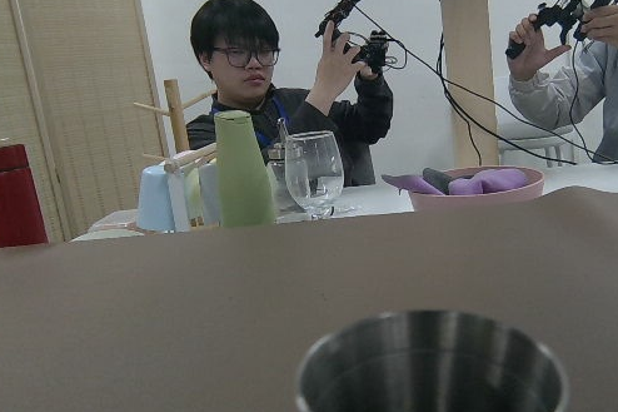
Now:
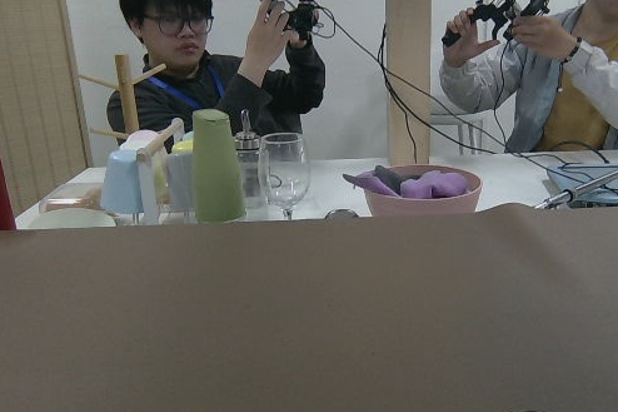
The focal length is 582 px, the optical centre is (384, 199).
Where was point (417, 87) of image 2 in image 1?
[479, 94]
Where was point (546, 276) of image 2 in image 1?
[603, 254]
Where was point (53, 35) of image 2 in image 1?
[140, 89]
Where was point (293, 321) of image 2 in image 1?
[276, 311]
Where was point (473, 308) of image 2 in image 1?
[500, 291]
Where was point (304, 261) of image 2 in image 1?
[314, 254]
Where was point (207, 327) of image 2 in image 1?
[178, 320]
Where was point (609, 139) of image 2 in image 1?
out of view
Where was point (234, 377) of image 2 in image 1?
[182, 370]
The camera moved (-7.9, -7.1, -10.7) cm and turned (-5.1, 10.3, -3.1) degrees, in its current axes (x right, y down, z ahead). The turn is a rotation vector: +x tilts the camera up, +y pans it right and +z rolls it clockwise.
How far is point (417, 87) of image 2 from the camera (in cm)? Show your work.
In image 1: (479, 94)
Lens distortion: small
Without the rotation = (479, 94) rotated by (5.1, -10.3, 3.1) degrees = (381, 44)
Parallax in y = 44 − 87 = -43 px
Pixels from centre = 44 − 199 = -155 px
Depth = (focal length × move down − pixels from centre × move ahead) ÷ parallax = (582 × (-7.1) − (-155) × (-10.7)) ÷ (-43) = (-4132.2 − 1658.5) ÷ (-43) = -5790.7 ÷ (-43) = 134.7 cm
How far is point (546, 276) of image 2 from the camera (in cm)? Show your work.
In image 1: (603, 254)
Lens distortion: small
Without the rotation = (603, 254) rotated by (5.1, -10.3, 3.1) degrees = (487, 209)
Parallax in y = 209 − 276 = -67 px
Pixels from centre = 209 − 199 = 10 px
Depth = (focal length × move down − pixels from centre × move ahead) ÷ parallax = (582 × (-7.1) − 10 × (-10.7)) ÷ (-67) = (-4132.2 − (-107)) ÷ (-67) = -4025.2 ÷ (-67) = 60.1 cm
